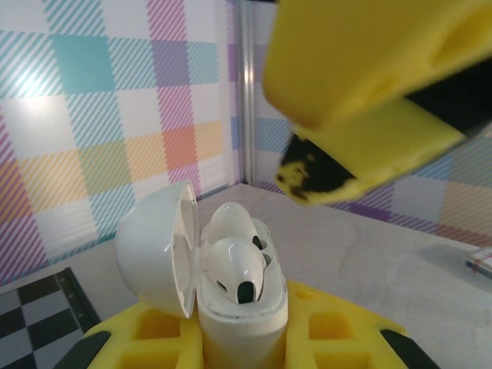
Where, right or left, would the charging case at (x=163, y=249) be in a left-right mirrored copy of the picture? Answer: right
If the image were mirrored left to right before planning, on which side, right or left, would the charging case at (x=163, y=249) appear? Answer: right
